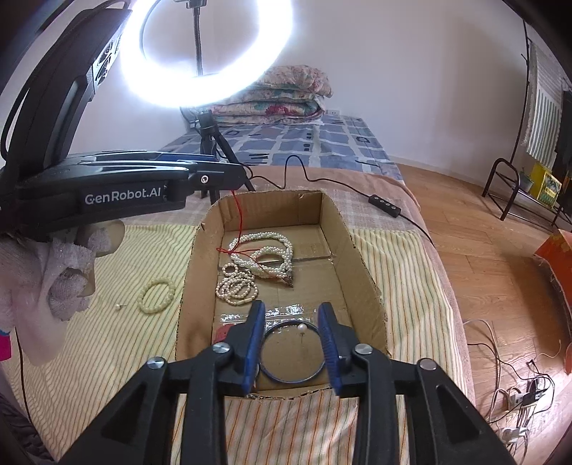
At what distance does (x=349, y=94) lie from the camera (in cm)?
119.5

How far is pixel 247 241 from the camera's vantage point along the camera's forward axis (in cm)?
32.3

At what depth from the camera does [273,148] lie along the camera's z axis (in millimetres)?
714

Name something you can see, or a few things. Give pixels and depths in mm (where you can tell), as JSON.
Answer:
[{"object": "pearl pin", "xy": [302, 327], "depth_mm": 224}, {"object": "small pearl stud", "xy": [119, 306], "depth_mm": 238}, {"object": "dark bangle", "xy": [289, 352]}, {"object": "red cord", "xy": [241, 222]}, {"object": "pale green bead bracelet", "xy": [155, 291]}, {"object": "cardboard box", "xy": [361, 264], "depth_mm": 216}]

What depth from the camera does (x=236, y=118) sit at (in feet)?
3.245

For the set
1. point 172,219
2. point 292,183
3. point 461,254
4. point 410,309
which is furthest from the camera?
point 461,254

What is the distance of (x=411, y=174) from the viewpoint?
1.334 metres

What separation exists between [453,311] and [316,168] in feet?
1.453

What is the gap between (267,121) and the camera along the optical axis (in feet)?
3.268

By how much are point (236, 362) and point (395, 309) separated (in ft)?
0.745

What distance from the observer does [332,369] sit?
0.077m

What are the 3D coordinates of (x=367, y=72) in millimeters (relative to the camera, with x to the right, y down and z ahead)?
(534, -1190, 1045)

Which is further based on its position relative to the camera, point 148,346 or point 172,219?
point 172,219

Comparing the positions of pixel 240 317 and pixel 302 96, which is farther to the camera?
pixel 302 96

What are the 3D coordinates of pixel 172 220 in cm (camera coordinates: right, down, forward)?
(-22.6, -5.6, 38.5)

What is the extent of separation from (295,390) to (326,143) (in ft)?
2.605

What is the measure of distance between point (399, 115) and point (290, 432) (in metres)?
1.743

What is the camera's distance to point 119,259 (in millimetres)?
307
